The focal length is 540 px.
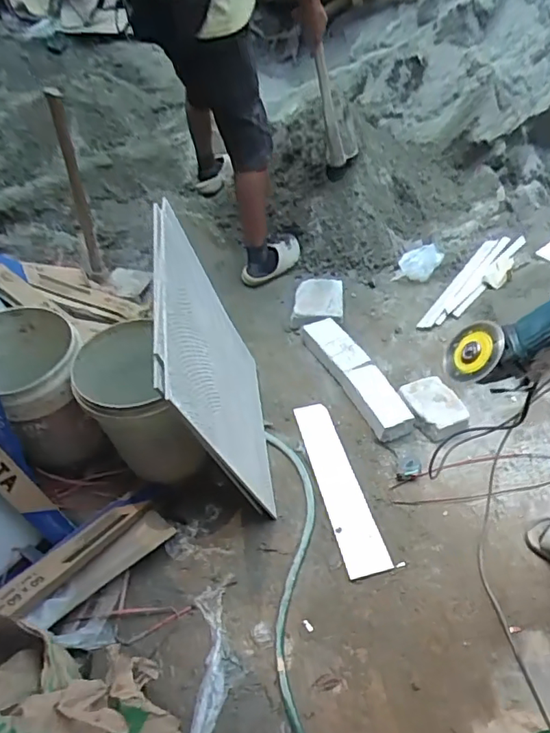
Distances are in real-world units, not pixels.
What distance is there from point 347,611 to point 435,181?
2190 millimetres

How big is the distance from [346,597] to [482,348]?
2.655ft

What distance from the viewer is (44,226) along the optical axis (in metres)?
2.45

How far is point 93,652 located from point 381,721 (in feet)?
2.31

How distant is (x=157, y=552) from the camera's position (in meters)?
1.42

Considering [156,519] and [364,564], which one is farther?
[156,519]

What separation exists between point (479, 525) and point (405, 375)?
61.2 centimetres

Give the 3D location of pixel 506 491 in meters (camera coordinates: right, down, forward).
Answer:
(0.685, 0.368, 1.468)

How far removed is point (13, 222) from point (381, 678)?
7.167 ft

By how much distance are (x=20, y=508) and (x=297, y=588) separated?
70.5 centimetres

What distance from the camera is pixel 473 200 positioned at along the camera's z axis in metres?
2.70

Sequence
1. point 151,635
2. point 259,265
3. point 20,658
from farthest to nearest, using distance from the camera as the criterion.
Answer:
1. point 259,265
2. point 151,635
3. point 20,658

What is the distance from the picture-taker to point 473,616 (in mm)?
1202

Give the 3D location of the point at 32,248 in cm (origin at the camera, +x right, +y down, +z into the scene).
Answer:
(-91.7, -40.3, 240.8)

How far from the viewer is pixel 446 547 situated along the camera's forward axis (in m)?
1.34

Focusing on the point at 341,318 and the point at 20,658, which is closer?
the point at 20,658

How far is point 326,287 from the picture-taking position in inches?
83.18

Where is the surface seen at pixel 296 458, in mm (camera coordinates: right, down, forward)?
(71, 290, 1604)

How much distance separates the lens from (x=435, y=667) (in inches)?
43.92

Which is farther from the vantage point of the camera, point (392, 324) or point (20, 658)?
point (392, 324)

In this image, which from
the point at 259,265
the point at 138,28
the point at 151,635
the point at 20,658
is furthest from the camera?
the point at 259,265

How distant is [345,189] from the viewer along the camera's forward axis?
244.7 centimetres

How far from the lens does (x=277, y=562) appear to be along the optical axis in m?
1.37
